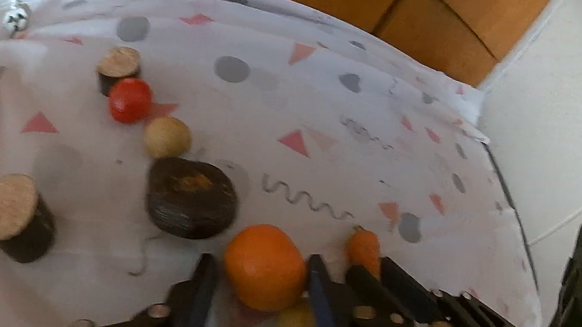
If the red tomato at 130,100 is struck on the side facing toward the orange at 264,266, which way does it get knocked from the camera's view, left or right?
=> Left.
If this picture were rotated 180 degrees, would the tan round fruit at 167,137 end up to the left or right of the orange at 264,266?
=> Right.
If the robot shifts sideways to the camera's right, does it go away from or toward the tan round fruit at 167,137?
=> Away from.
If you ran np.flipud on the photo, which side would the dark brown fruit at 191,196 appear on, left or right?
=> Left.
